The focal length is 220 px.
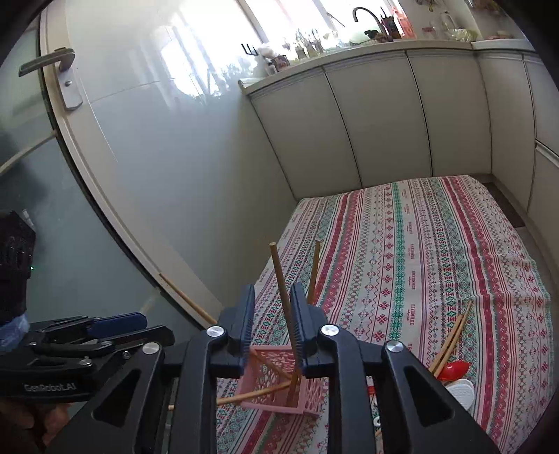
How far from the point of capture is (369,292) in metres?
0.336

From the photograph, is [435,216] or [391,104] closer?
[435,216]

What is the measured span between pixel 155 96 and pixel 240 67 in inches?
25.47

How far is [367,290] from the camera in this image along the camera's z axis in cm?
33.9

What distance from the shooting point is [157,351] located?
6.4cm

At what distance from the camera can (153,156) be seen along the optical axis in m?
0.493

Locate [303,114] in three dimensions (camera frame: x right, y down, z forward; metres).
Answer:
(0.146, -0.585, 0.905)

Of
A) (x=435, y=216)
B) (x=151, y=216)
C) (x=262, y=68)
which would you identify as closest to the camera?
(x=435, y=216)

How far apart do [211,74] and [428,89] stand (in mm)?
953

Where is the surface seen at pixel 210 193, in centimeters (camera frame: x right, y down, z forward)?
(-20.7, -13.8, 68.1)

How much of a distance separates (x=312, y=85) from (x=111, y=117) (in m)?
0.823

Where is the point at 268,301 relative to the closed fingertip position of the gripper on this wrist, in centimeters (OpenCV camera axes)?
(-1.1, 9.3, 28.2)

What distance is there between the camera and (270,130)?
102.0 centimetres

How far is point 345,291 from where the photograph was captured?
360 mm

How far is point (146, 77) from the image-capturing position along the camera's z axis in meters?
0.438

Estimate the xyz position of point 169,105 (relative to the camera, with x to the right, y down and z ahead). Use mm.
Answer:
(-328, -412, 532)

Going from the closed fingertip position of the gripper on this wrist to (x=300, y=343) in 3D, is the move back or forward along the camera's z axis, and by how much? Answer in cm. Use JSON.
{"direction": "back", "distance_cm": 5.2}

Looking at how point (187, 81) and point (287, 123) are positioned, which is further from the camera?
point (287, 123)

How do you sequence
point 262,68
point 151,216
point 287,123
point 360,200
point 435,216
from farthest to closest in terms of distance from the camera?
point 262,68
point 287,123
point 360,200
point 151,216
point 435,216

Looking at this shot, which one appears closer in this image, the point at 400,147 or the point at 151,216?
the point at 151,216

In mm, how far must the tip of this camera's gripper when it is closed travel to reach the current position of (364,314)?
239

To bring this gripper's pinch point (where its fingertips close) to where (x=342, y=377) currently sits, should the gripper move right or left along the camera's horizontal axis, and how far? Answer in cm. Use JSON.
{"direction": "right", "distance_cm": 2.1}

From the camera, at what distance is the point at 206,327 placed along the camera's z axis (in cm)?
44.4

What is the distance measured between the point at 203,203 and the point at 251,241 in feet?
0.901

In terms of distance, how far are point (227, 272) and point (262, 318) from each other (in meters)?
0.370

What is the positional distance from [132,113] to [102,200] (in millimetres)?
326

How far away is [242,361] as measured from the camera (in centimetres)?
7.2
